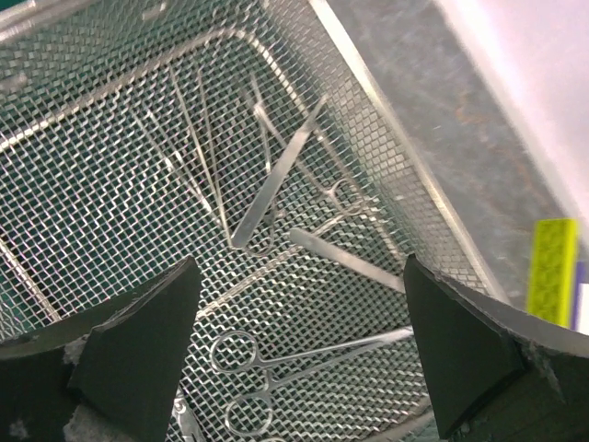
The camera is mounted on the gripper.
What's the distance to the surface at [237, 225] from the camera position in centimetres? Approximately 27.7 cm.
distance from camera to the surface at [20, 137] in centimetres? Approximately 24.9 cm.
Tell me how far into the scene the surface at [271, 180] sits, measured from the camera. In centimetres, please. Approximately 28.1 cm.
